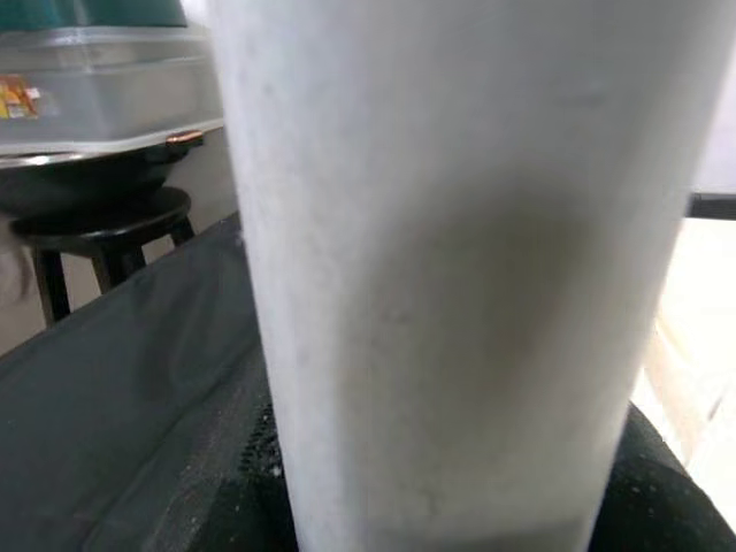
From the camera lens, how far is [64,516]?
241 mm

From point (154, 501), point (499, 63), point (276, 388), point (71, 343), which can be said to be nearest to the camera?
point (499, 63)

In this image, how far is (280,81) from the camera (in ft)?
0.149

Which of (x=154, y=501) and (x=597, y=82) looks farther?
(x=154, y=501)

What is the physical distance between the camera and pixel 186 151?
2.382ft

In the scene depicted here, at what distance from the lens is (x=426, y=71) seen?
0.042m

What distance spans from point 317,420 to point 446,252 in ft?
0.094

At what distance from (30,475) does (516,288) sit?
12.53 inches

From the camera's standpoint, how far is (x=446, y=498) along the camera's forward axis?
0.060 metres

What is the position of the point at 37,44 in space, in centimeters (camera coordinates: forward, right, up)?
(59.4, -41.9, 28.8)

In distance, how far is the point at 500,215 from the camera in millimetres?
46

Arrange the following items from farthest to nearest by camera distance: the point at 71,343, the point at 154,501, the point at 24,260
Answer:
the point at 24,260, the point at 71,343, the point at 154,501

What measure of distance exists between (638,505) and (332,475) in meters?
0.042

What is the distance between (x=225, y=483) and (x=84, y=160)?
2.330ft

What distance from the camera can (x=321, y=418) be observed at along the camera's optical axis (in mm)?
60

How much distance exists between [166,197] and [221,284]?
458 mm

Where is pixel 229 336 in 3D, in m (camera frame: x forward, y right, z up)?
(0.386, -0.114, -0.054)

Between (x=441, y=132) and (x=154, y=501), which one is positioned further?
(x=154, y=501)

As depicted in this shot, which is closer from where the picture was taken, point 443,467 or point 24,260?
point 443,467

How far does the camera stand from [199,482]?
0.062 m

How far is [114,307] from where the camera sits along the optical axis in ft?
1.402

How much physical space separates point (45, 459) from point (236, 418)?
11.01 inches

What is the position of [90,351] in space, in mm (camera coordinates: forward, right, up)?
(368, -219, -63)
